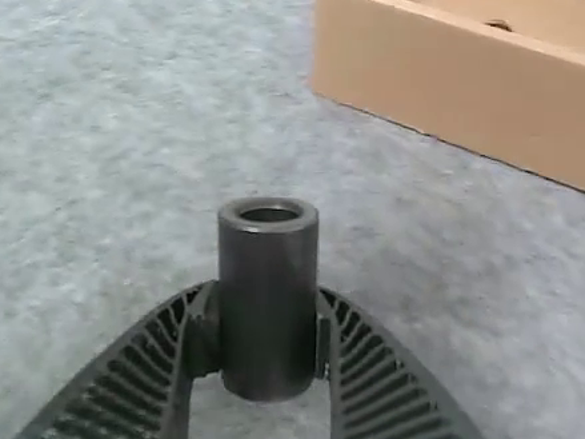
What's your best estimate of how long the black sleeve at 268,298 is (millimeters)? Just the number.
43

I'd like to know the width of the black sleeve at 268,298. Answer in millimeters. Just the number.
20

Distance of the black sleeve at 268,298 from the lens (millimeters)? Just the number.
119

